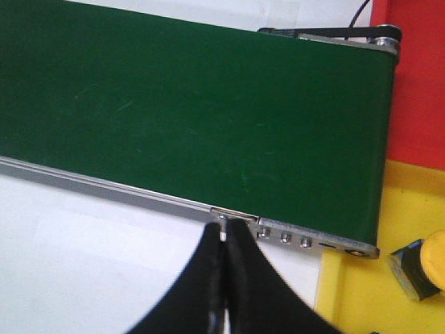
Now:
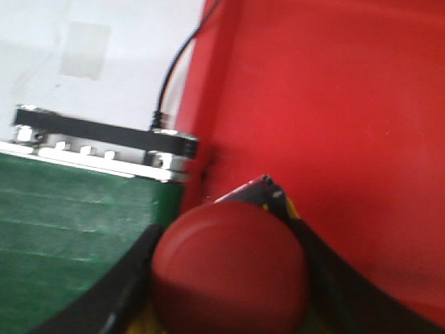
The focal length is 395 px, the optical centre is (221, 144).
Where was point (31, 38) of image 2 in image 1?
[244, 9]
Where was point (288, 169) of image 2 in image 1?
[443, 89]
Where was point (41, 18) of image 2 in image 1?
out of view
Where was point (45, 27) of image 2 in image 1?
[254, 3]
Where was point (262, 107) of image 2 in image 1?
[417, 49]
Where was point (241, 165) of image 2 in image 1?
[406, 86]
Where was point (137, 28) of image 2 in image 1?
[318, 4]
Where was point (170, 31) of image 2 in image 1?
[342, 5]
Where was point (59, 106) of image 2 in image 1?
hidden
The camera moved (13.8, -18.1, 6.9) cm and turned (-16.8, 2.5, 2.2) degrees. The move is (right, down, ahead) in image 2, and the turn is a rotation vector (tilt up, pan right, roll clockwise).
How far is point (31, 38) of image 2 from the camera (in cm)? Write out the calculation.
In image 1: (244, 9)
Lens distortion: small
Corrected for the turn = (244, 9) rotated by (16.8, -2.5, -2.2) degrees = (220, -140)
Disparity in x = 220 - 31 = 189 px
Pixels from centre = 220 - 221 = -1 px
Depth = (focal length * move right - pixels from centre * move ahead) / disparity = (395 * 13.8 - (-1) * 6.9) / 189 = (5451 - (-6.9)) / 189 = 5457.9 / 189 = 28.9 cm
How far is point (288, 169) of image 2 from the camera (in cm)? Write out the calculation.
In image 1: (443, 89)
Lens distortion: small
Corrected for the turn = (443, 89) rotated by (16.8, -2.5, -2.2) degrees = (435, -44)
Disparity in y = -44 - 169 = -213 px
Pixels from centre = -44 - 144 = -188 px
Depth = (focal length * move down - pixels from centre * move ahead) / disparity = (395 * (-18.1) - (-188) * 6.9) / (-213) = (-7149.5 - (-1297.2)) / (-213) = -5852.3 / (-213) = 27.5 cm
